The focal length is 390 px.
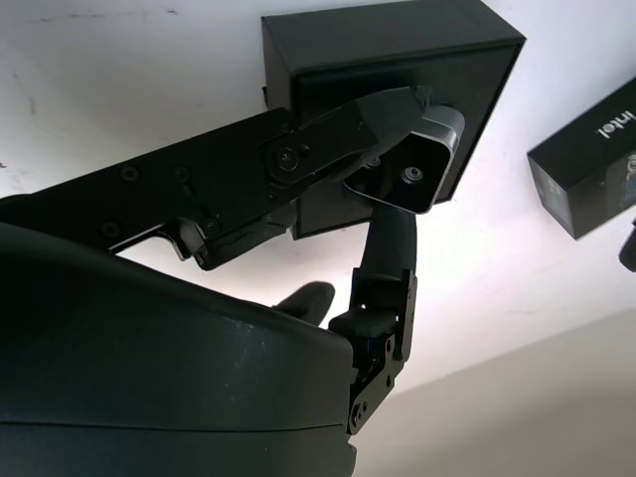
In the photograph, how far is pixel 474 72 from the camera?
0.14 meters

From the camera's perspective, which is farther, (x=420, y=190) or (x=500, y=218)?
(x=500, y=218)

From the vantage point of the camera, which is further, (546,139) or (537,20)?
(546,139)

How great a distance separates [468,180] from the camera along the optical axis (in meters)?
0.26

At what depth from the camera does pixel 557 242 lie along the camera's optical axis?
0.40 metres

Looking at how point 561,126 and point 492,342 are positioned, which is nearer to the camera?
point 561,126

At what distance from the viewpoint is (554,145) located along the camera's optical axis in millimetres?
249

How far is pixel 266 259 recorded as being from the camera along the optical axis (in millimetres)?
250

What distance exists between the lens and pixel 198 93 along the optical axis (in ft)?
0.50

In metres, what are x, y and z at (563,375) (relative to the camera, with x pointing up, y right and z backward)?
(-0.344, 0.603, -0.980)

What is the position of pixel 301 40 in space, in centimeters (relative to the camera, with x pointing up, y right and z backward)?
(6.4, -0.8, -12.4)

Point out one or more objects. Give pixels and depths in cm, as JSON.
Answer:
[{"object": "box", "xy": [397, 56], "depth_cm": 12.5}]

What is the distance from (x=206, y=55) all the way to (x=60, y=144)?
0.07 m

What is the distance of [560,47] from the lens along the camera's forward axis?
0.20 m

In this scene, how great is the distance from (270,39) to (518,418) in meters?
1.07

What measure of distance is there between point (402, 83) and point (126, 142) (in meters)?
0.11

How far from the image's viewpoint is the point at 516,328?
1.990ft

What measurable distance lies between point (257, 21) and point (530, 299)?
50.2 cm
